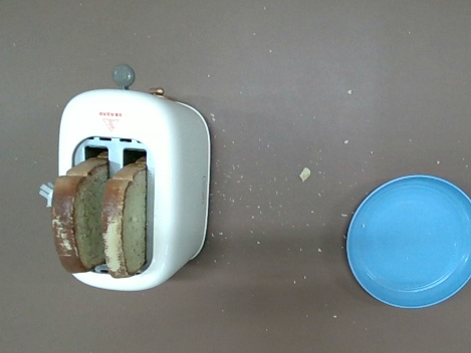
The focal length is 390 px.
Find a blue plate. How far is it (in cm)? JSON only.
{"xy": [416, 238], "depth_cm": 57.8}
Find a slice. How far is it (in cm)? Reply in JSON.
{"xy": [77, 200], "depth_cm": 35.7}
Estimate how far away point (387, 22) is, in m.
0.530
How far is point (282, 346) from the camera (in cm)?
61.9
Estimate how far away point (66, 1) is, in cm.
53.3
